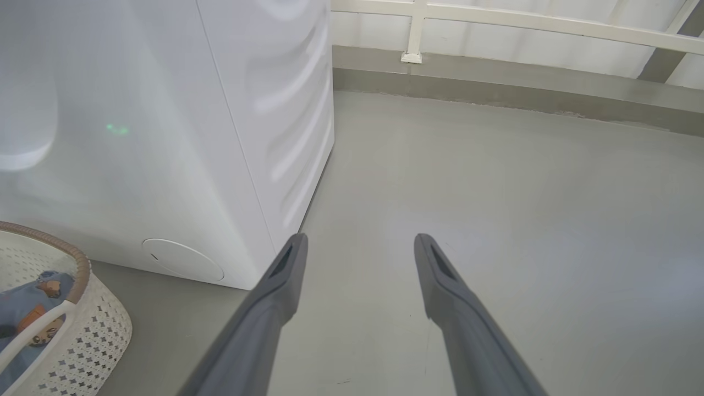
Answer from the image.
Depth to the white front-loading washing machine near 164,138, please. ~7.8 in
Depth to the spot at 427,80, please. ~31.9 in
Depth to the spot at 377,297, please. ~15.6 in
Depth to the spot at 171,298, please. ~15.4 in
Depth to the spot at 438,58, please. ~35.3 in
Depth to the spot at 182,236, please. ~11.7 in
